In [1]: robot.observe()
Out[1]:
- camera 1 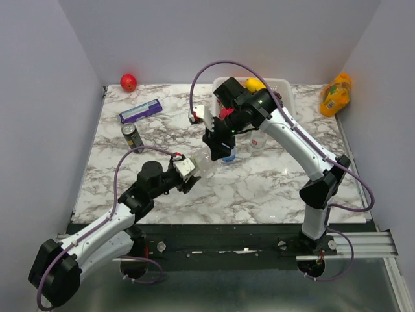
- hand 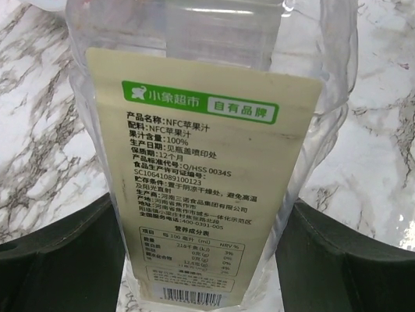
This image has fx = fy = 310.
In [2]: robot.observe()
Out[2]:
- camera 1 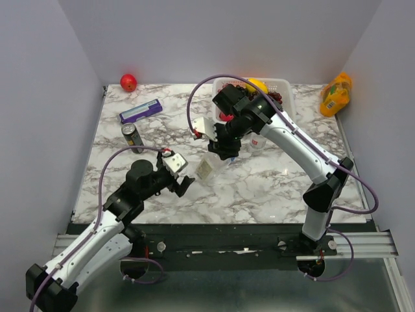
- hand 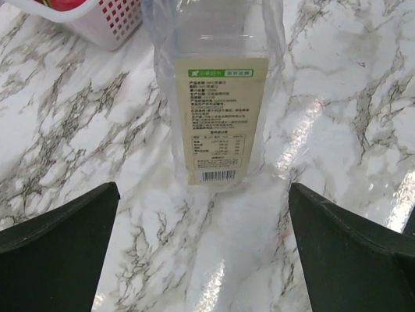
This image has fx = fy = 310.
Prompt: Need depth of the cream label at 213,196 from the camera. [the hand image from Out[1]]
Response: 8.8 cm.

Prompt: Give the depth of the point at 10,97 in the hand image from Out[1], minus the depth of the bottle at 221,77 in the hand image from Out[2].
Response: 23.6 cm.

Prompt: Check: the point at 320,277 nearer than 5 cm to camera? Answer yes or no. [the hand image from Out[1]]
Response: No.

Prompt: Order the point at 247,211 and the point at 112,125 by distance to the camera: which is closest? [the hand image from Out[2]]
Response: The point at 247,211.

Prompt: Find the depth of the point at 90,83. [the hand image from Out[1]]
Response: 7.1 cm.

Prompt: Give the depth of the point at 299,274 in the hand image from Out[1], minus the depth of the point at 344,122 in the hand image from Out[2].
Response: -23.8 cm.

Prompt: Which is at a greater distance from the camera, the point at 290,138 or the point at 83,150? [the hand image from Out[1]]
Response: The point at 83,150.

